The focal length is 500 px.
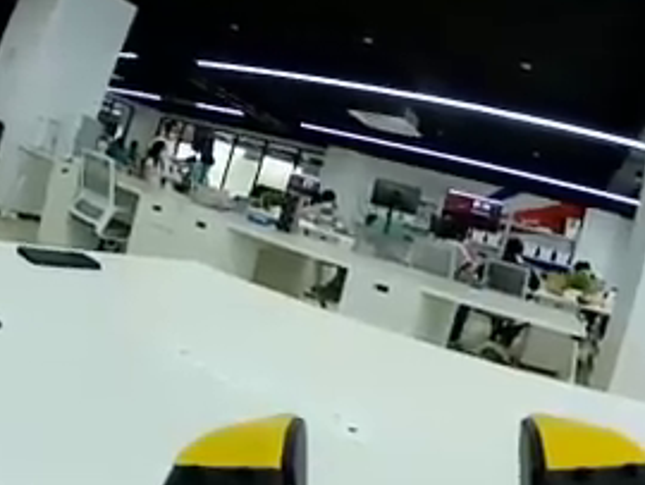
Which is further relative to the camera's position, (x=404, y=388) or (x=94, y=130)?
(x=94, y=130)

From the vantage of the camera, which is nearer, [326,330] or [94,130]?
[326,330]

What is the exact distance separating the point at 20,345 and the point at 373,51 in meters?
4.00

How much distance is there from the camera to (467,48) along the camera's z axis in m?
3.38

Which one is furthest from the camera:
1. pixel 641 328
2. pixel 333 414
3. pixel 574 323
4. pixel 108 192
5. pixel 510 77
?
pixel 510 77

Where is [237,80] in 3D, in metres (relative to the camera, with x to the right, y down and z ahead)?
(-0.829, -1.495, 4.549)

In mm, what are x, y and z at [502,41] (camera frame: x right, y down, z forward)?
(1190, -1362, 3083)

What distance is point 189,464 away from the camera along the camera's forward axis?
9.1 centimetres

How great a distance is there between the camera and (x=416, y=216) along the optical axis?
4.29 metres

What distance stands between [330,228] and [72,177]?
209.0 cm

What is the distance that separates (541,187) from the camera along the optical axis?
13.587 feet

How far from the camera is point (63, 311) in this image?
0.58 metres

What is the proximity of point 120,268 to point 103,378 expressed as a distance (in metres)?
0.50

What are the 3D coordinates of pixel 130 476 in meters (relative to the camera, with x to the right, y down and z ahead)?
(-0.140, 0.163, 0.312)

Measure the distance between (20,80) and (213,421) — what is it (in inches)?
177.74

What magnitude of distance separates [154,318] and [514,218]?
4021 millimetres

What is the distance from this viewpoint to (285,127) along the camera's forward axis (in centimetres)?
438.0

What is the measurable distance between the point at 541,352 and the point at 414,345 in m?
3.55

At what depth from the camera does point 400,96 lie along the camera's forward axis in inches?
164.86

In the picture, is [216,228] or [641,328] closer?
[641,328]

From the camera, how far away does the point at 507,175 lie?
424.0 cm

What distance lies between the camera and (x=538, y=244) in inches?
163.58

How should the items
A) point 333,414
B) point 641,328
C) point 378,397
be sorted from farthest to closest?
1. point 641,328
2. point 378,397
3. point 333,414
